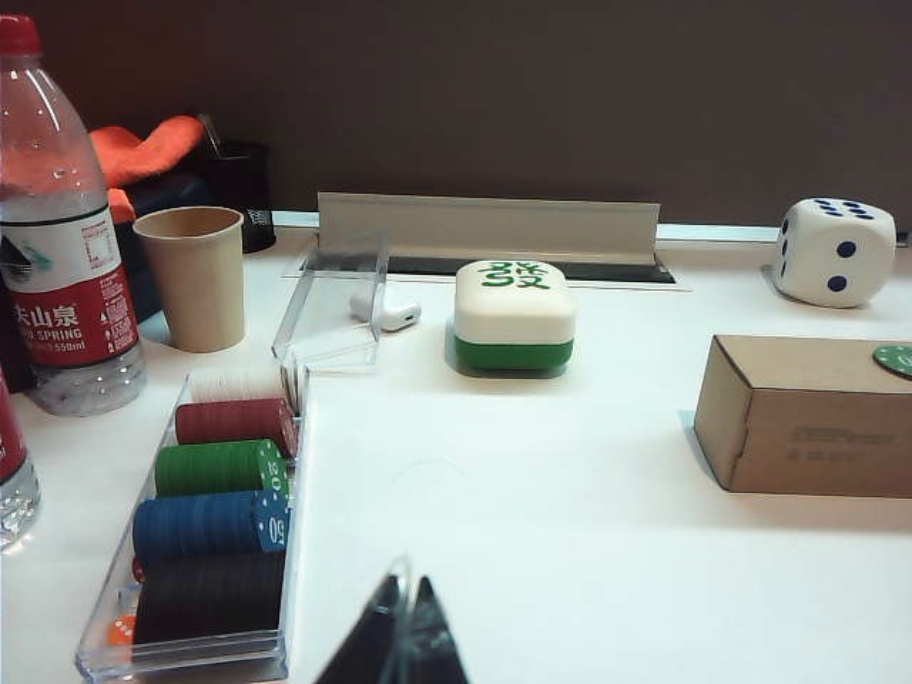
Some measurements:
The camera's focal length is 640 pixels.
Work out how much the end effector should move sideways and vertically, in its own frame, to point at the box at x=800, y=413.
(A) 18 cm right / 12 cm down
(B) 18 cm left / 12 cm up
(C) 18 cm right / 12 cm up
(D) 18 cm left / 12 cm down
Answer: A
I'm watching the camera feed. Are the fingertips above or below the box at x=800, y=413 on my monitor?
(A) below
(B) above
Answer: A
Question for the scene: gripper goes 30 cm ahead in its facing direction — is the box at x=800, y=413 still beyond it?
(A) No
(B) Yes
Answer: A
